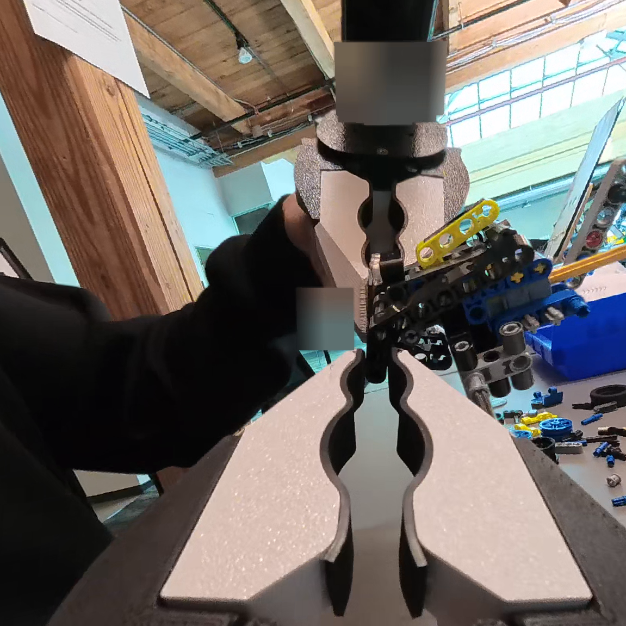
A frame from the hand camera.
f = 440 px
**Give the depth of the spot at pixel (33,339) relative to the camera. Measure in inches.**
16.0 in

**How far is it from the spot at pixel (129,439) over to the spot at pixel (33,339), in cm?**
11.3 cm

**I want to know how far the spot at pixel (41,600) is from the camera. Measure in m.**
0.286 m

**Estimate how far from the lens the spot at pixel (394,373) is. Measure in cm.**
12.1 cm

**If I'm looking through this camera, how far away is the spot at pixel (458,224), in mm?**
151 mm

